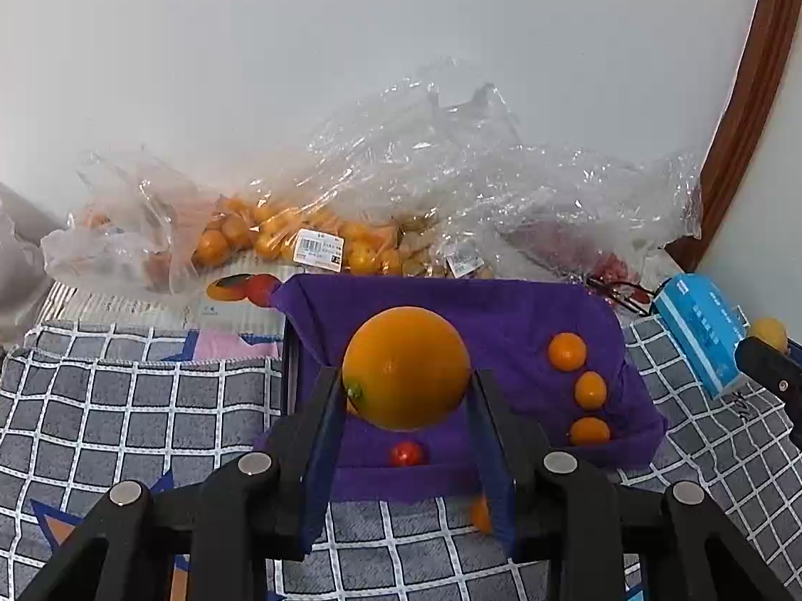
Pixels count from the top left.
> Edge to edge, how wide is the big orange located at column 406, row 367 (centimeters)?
That'd be about 3.3 centimeters.
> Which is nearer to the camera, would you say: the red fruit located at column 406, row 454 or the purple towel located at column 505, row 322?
The red fruit is nearer.
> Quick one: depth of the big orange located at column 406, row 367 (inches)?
4.1 inches or so.
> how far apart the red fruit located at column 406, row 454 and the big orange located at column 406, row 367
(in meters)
Somewhere around 0.227 meters.
